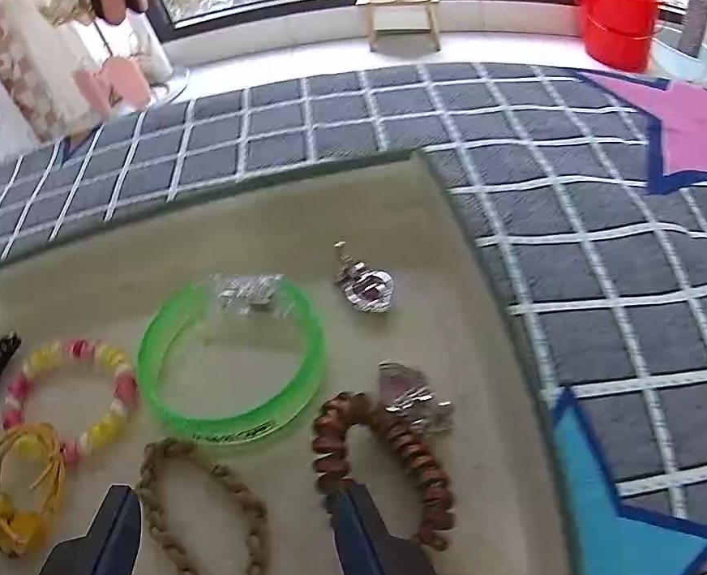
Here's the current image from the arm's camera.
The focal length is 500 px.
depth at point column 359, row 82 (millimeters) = 339
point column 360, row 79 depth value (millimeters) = 342
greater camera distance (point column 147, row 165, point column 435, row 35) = point column 435, row 35
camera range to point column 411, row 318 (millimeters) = 198
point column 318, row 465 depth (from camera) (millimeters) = 145
